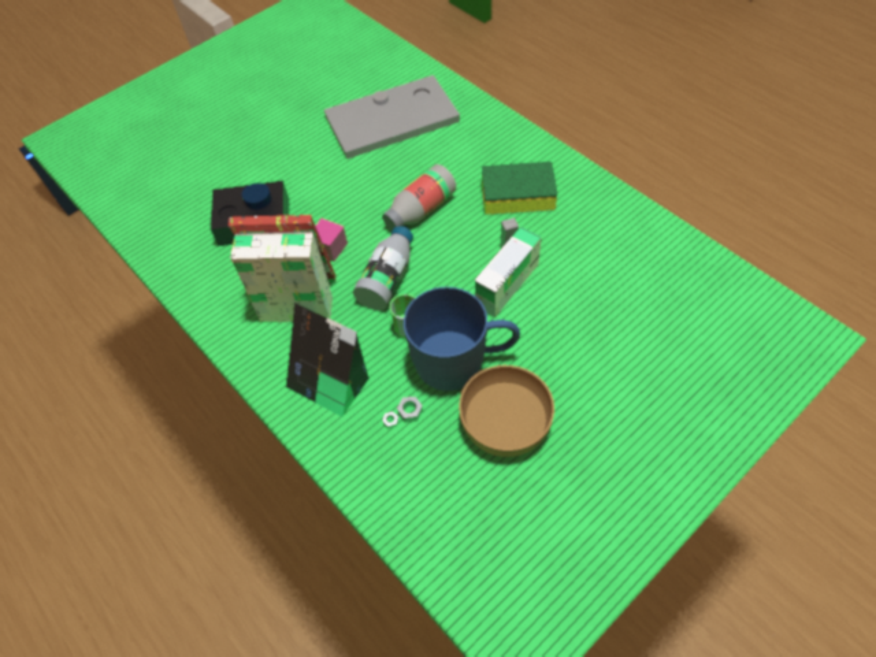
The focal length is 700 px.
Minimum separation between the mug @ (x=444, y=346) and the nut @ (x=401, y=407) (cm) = 2.4
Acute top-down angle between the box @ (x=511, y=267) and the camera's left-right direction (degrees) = 54
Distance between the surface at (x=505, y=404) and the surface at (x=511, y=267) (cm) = 17.1
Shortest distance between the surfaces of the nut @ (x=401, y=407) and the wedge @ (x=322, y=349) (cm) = 5.5
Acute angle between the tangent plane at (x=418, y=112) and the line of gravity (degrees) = 90
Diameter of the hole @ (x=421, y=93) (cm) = 2.7
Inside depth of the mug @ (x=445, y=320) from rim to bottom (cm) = 8.7
